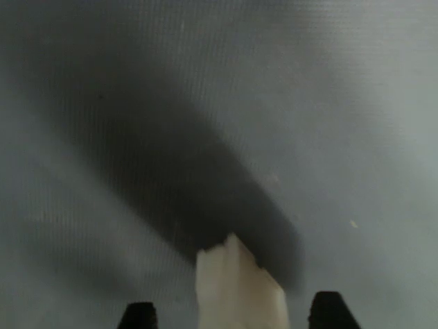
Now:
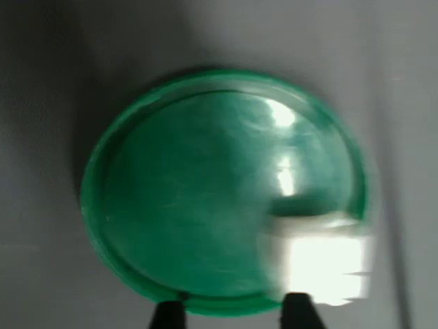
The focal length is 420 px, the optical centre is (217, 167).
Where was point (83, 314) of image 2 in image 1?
out of view
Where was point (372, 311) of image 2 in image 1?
out of view
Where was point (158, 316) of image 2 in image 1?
on the gripper
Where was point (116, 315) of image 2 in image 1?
out of view
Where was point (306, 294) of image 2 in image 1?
on the gripper
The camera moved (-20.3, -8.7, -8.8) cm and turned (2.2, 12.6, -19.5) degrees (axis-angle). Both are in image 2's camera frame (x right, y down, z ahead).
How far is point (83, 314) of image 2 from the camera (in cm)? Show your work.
In image 1: out of view, so can't triangulate
Depth by eye ≈ 15.5 cm
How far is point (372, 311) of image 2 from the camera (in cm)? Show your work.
In image 1: out of view, so can't triangulate
Depth by eye ≈ 16.1 cm
